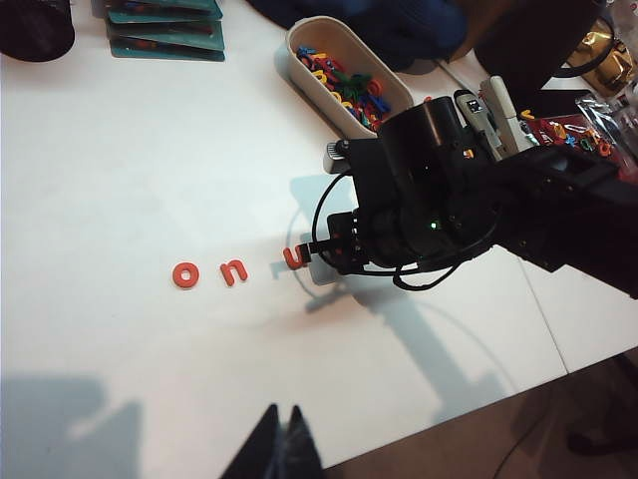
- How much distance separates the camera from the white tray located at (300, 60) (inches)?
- ~23.3 inches
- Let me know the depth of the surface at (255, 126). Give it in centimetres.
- ~54.9 centimetres
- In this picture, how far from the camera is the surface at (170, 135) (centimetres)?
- ~50.1 centimetres
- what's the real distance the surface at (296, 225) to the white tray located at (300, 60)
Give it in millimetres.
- ~231 millimetres
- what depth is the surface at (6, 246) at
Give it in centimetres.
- ~39.6 centimetres
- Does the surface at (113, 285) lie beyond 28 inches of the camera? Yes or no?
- no
